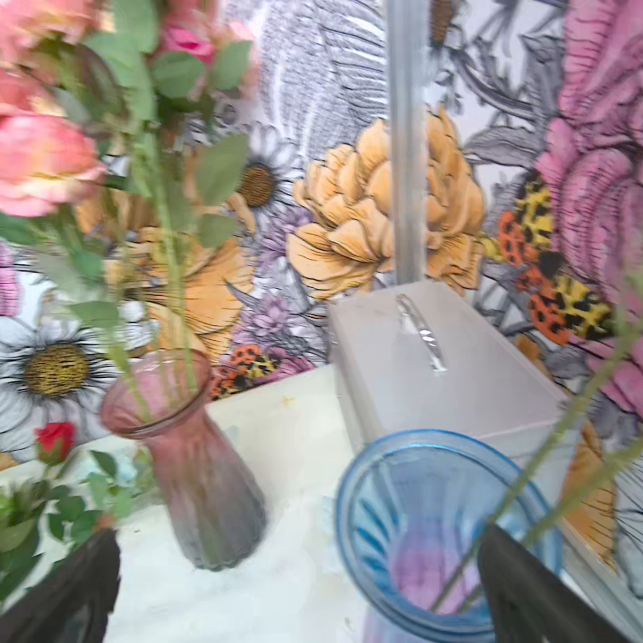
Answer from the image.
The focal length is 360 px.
How far past the fingertips, in the pointing direction, is the dark vase in inches? No need to be exact.
7 inches
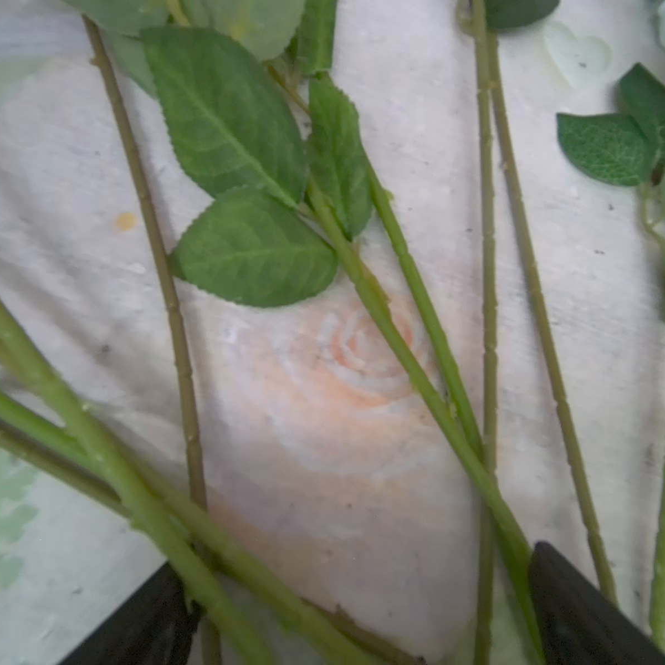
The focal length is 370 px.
How far past the fingertips, in the pointing direction, is the green stem located at column 527, row 252 in inches? No need to be exact.
3 inches
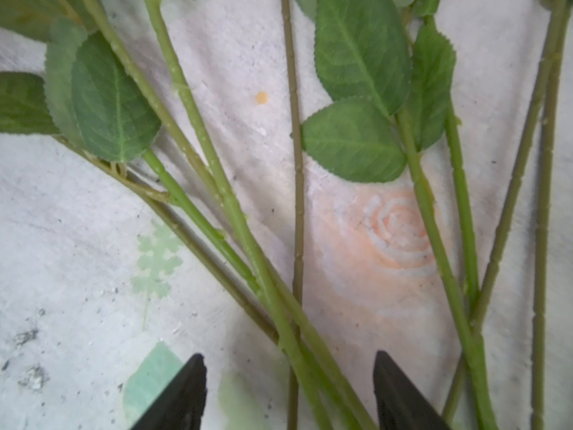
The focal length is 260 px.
How far past the fingertips, in the pointing direction, is the thick green stem located at column 552, row 90 in inches? No need to be exact.
3 inches
